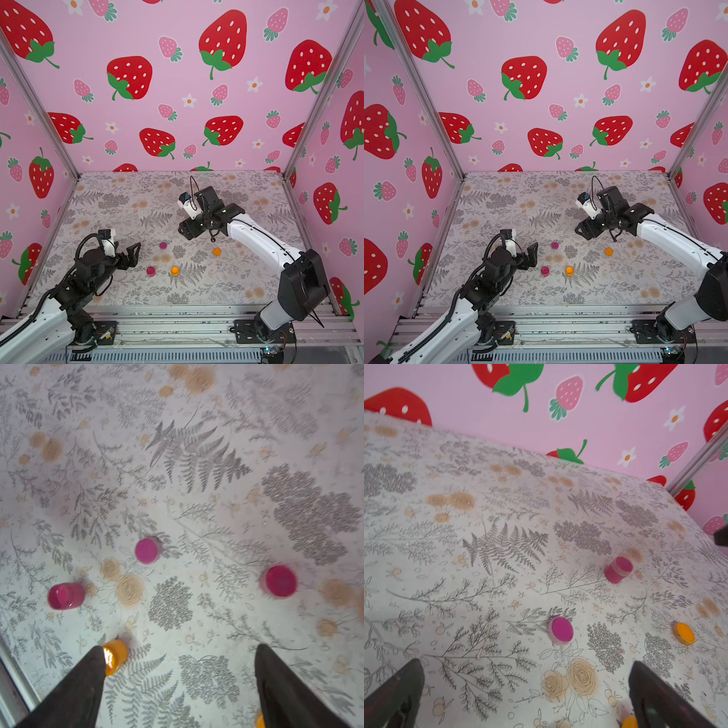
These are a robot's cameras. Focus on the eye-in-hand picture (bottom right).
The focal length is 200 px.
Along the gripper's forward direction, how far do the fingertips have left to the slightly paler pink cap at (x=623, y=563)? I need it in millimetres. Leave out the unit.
225
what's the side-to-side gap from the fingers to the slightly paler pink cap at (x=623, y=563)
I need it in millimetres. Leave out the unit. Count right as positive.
149
